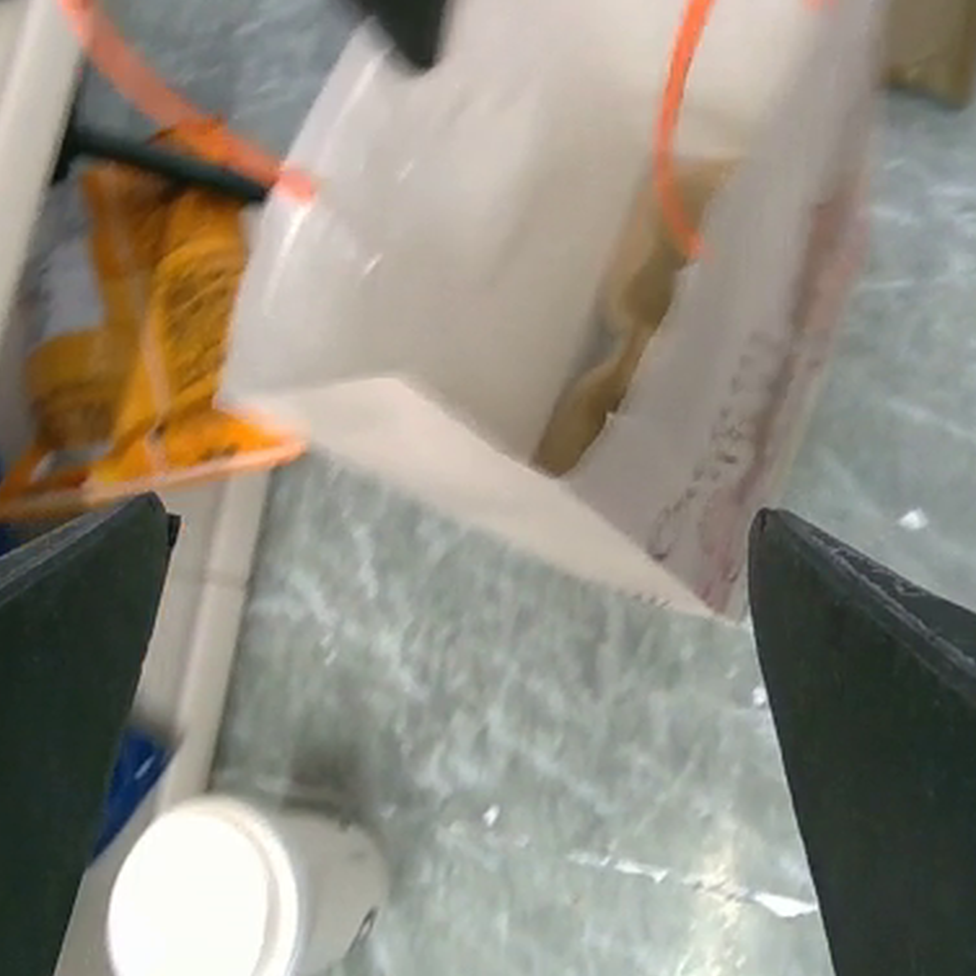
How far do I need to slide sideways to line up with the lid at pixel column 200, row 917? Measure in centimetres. 11.2 centimetres left.
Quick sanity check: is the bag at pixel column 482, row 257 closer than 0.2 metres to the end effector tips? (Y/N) N.
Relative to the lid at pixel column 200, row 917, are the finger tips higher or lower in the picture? Higher.
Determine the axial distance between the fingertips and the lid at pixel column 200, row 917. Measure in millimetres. 16 millimetres.
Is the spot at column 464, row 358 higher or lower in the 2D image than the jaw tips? Higher.
